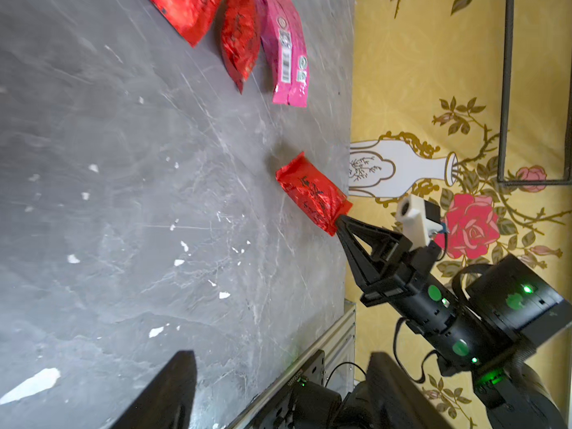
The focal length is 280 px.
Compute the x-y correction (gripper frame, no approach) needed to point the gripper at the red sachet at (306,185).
3.6 cm right and 3.3 cm down.
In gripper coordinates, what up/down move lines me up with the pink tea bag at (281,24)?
12.3 cm up.
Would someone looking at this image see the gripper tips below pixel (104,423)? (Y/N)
N.
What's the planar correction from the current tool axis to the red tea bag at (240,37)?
3.2 cm left and 10.7 cm up.
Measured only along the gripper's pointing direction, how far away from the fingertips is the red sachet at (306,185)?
24.1 cm.
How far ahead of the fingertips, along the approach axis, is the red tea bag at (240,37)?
22.3 cm.
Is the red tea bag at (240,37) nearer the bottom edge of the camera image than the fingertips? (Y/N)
N.
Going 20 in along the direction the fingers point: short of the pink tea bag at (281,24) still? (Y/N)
N.
